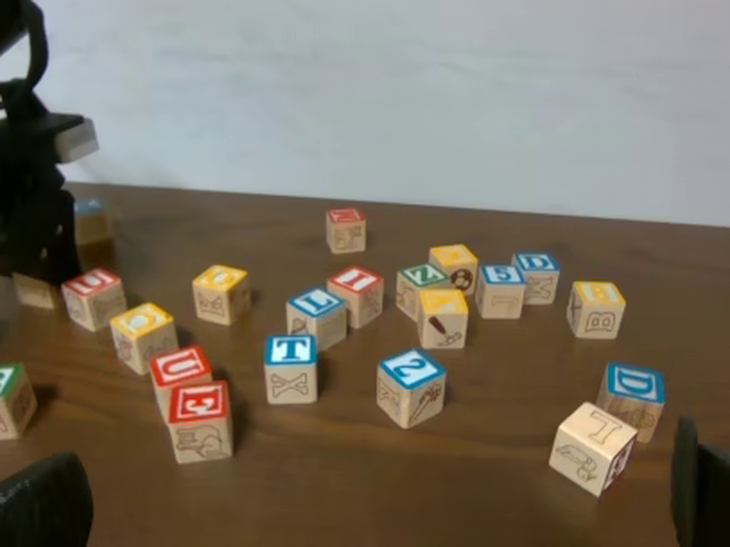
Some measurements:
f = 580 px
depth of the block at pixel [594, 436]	29.9cm
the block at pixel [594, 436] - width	3.8cm
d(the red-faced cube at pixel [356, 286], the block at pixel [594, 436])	18.9cm
